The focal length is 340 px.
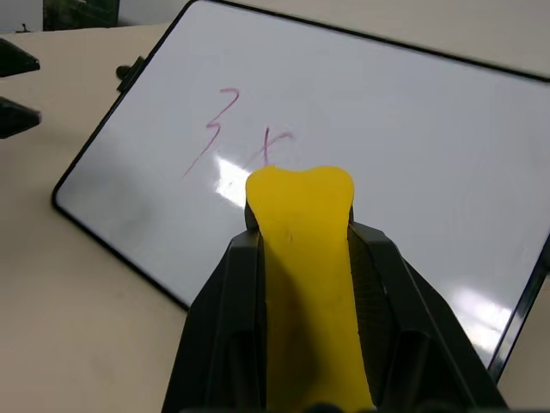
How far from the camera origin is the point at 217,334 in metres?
0.061

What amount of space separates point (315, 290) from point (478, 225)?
0.400 feet

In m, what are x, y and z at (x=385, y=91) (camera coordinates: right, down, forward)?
(0.069, -0.069, 0.202)

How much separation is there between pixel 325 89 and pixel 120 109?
0.496 feet

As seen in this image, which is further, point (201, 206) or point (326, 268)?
point (201, 206)

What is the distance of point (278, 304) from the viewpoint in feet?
0.292

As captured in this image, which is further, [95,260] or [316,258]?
[95,260]

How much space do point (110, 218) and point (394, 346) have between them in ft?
0.681

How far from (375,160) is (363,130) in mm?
21

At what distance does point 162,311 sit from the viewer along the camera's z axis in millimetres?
193

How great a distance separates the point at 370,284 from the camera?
75 millimetres

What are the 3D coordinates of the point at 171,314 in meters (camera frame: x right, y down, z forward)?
(-0.056, 0.061, 0.191)

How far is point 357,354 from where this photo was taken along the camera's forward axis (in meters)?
0.084

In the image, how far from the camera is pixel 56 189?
0.803 ft

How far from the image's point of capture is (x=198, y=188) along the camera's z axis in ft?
0.701

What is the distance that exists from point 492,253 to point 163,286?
0.176m

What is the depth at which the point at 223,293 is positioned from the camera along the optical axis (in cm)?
6.8

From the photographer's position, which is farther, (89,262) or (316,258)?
(89,262)

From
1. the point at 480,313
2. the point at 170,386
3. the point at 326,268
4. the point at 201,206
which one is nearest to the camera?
the point at 170,386

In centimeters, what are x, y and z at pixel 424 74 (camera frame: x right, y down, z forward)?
(9.2, -7.8, 19.9)

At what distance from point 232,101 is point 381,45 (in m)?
0.102

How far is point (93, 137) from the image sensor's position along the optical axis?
9.86 inches

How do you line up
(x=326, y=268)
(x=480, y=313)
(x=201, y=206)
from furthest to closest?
(x=201, y=206) > (x=480, y=313) > (x=326, y=268)
